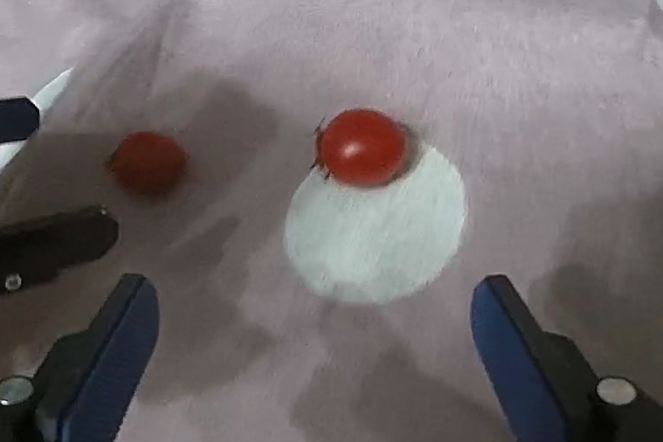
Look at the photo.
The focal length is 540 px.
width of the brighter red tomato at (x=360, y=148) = 1.3 inches
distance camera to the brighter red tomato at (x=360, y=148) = 7.6 inches
